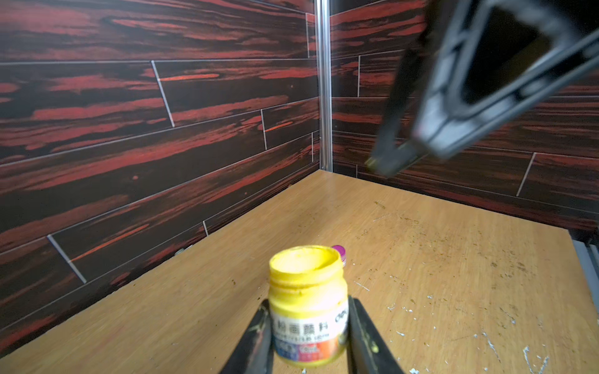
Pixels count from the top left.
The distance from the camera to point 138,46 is 35.1 cm.
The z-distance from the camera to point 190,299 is 38.1 cm.
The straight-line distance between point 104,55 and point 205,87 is 15.7 cm.
